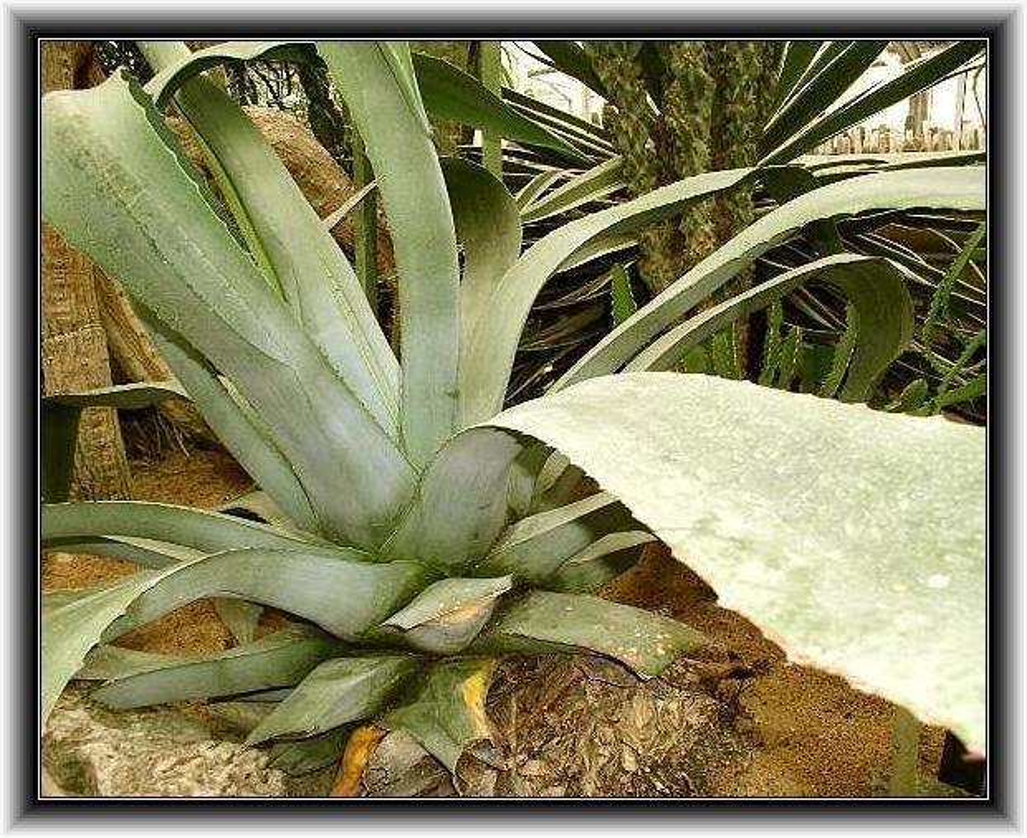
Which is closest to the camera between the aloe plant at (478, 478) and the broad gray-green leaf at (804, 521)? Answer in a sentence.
The nearer one is the broad gray-green leaf.

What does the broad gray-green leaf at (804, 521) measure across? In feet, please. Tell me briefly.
About 0.6 ft, judging by the image.

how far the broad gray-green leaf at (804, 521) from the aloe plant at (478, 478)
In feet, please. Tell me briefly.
Looks like 2.0 ft.

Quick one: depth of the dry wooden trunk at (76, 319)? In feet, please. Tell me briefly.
Maybe 8.3 ft.

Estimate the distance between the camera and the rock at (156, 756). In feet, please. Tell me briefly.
About 5.4 ft from the camera.

